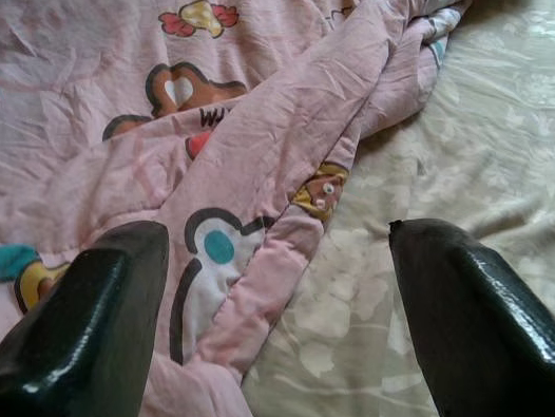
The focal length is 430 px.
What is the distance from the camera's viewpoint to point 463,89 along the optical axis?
0.59 metres

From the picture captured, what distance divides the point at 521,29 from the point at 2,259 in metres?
0.82

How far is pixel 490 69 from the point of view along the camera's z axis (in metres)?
0.63

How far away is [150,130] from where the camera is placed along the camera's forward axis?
1.287 ft

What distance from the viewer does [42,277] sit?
10.74 inches

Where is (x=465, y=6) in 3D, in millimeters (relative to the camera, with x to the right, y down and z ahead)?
(300, -322, 681)

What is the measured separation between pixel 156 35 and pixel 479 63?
0.47 meters

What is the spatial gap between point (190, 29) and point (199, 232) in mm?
328

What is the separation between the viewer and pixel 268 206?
369mm

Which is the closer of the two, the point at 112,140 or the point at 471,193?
the point at 112,140

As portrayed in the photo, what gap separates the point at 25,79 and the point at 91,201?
0.21 meters

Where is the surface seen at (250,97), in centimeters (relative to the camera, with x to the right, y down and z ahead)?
(-2.8, -11.3, 43.4)

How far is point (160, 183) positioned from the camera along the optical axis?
0.35 meters

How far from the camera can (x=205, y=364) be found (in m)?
0.27

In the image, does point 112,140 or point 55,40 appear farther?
point 55,40

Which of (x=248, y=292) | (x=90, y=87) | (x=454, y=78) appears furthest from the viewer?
(x=454, y=78)

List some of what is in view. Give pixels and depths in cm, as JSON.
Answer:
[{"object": "cream sheet", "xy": [487, 131], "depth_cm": 54.3}]

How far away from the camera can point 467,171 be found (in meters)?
0.49
